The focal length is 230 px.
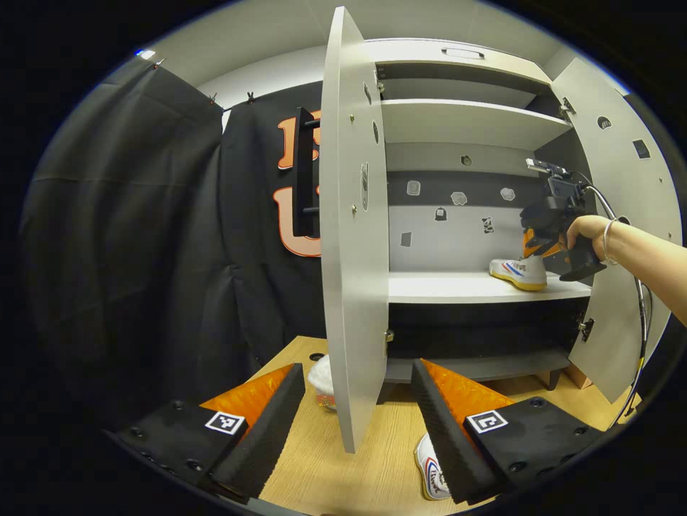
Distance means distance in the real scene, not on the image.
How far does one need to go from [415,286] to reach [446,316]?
0.811 feet

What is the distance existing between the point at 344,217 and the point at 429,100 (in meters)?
0.465

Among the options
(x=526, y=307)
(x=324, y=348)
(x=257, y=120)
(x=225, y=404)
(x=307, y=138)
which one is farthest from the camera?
(x=257, y=120)

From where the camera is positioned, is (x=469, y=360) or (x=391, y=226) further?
(x=391, y=226)

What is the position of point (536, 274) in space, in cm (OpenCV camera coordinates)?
(33.8, 3.3, 29.7)

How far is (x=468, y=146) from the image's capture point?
521 millimetres

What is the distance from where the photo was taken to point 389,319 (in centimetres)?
63.0

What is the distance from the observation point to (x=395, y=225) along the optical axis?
60.8cm

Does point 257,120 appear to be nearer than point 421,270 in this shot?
No

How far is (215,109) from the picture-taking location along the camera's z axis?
0.869 meters

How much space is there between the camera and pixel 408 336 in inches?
21.58

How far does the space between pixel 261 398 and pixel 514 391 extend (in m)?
0.634

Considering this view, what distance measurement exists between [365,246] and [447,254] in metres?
0.447

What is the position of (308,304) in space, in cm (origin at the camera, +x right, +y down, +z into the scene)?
(-13.6, 20.2, 86.2)

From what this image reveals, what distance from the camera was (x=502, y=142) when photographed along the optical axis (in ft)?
1.544

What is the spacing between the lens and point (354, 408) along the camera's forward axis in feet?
0.629

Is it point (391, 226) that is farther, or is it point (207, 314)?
point (207, 314)

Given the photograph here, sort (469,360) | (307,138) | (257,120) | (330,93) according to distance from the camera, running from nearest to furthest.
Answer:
(330,93), (307,138), (469,360), (257,120)

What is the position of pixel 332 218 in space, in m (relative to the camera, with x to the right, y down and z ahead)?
(-0.008, -0.031, 0.153)

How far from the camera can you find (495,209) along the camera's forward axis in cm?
52.2

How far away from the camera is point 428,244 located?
0.590 m

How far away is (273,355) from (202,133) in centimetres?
125.4

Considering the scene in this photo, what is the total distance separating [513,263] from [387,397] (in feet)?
1.475
